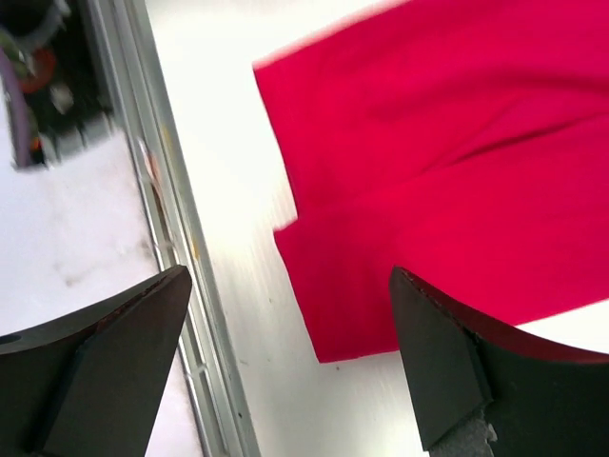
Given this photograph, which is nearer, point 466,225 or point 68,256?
point 466,225

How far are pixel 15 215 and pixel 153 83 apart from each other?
0.169 meters

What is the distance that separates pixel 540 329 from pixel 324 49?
0.681 feet

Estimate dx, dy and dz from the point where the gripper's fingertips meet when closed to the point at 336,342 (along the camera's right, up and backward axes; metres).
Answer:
(0.025, -0.046, -0.067)

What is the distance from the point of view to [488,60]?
0.687ft

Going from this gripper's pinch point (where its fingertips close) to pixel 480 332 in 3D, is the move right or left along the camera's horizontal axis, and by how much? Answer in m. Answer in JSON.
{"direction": "right", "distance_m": 0.045}

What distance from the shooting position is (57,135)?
0.304 m

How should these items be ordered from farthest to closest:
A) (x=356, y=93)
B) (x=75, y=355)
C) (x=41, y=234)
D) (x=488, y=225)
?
(x=41, y=234)
(x=356, y=93)
(x=488, y=225)
(x=75, y=355)

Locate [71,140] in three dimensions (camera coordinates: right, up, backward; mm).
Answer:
(-190, 76, -300)

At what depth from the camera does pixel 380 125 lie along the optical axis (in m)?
0.224

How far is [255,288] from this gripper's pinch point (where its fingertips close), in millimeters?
104

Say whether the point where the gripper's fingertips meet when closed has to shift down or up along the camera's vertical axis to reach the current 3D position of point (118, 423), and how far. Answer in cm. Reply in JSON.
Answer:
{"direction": "down", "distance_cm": 3.2}

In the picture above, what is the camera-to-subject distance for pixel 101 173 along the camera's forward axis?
0.943 feet

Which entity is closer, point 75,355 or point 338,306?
point 75,355

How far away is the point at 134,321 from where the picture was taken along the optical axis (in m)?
0.102

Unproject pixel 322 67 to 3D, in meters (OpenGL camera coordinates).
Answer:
(0.011, 0.107, -0.237)

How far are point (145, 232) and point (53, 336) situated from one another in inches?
8.14

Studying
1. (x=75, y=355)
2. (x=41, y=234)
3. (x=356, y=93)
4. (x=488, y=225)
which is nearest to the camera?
(x=75, y=355)

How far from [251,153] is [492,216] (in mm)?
154

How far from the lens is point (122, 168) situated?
28.1 cm

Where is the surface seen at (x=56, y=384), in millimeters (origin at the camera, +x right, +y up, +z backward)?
(-48, -29, -71)

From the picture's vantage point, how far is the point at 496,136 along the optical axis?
20.3cm

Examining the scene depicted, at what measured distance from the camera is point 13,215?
0.317 meters

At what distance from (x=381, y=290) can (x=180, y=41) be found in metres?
0.232

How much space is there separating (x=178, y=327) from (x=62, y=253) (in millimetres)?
219

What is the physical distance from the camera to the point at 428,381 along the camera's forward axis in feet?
0.346
